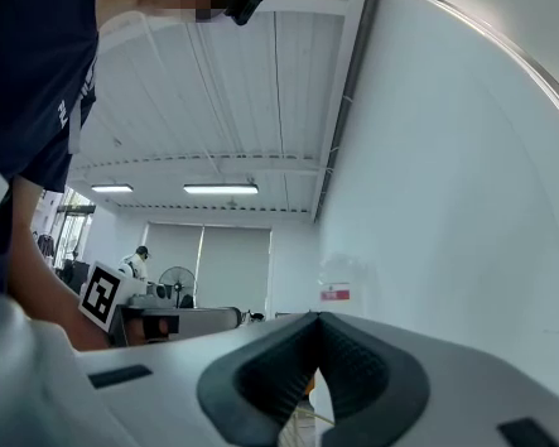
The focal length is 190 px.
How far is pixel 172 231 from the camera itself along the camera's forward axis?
4.906 metres

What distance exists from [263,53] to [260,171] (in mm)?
1585

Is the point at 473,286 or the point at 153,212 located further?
the point at 153,212

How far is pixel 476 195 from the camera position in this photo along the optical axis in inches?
11.76

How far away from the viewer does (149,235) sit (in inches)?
194.44

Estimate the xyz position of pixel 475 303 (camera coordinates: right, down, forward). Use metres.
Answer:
(0.437, 0.195, 0.281)

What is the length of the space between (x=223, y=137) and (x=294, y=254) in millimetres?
2884

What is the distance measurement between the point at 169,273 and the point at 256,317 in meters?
2.141

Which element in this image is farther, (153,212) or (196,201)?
(153,212)

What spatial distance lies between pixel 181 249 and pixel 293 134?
13.213 ft

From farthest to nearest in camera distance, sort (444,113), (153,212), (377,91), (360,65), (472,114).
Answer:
(153,212)
(360,65)
(377,91)
(444,113)
(472,114)

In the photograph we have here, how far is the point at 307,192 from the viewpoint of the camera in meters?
3.734

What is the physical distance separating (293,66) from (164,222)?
4926 mm

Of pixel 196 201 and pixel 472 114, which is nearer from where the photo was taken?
pixel 472 114

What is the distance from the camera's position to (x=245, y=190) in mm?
2973

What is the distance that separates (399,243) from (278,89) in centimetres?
186.6

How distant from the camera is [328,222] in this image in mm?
2802

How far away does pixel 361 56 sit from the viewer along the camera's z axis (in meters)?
1.187

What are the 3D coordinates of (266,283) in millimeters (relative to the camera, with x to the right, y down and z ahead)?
(-308, 1365, 4315)

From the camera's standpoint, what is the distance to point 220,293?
173.18 inches

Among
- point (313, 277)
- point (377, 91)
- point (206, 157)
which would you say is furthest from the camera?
point (313, 277)

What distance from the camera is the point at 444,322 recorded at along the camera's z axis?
373 mm

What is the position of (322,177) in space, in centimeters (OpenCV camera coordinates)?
(63.4, -69.8, 276.8)
